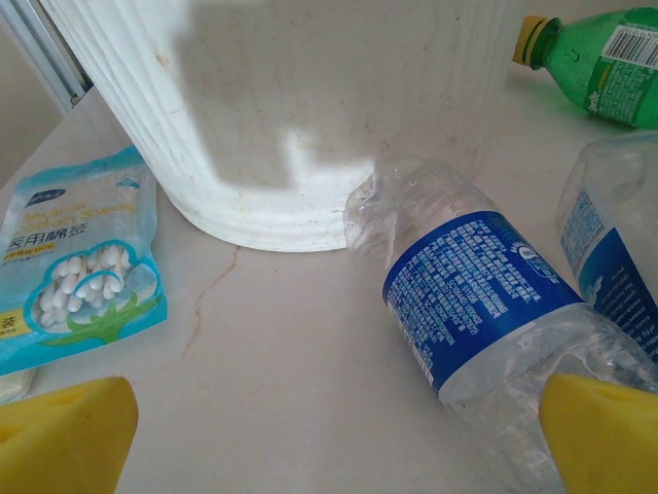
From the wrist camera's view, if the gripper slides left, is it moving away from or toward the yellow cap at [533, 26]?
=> away from
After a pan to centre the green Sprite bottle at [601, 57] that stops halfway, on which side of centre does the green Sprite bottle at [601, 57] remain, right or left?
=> right
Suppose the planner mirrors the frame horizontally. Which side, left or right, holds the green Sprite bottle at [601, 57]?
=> left
